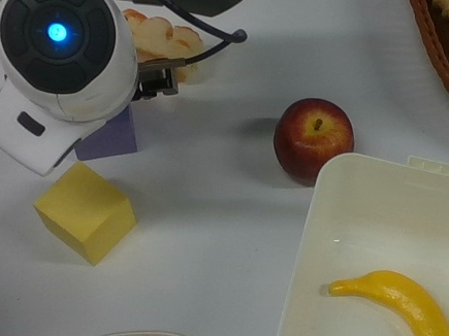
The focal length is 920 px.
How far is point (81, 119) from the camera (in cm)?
68.1
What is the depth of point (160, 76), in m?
0.812
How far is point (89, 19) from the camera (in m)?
0.561
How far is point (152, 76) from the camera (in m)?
0.812
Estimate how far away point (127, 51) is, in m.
0.595
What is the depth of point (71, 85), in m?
0.571
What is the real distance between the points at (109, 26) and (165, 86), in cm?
24.7
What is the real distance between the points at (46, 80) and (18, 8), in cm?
4.6
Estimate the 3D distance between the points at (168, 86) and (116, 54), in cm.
24.4
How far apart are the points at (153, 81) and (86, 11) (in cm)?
26.5
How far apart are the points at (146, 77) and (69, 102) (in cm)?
23.0
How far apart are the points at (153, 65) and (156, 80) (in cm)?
1.4
